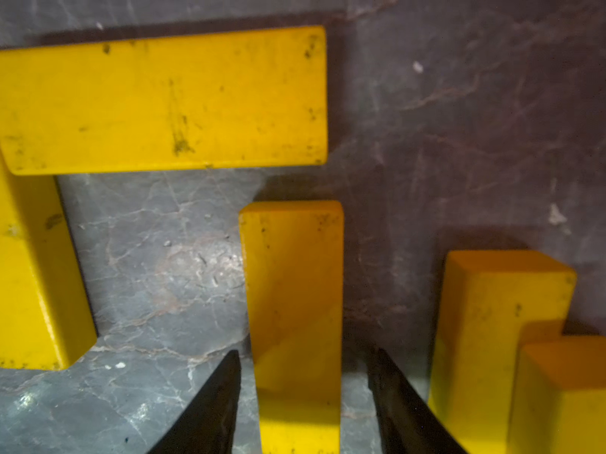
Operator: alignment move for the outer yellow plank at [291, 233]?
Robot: 0.004 m left, 0.053 m up.
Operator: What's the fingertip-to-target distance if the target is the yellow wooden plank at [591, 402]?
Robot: Approx. 0.078 m.
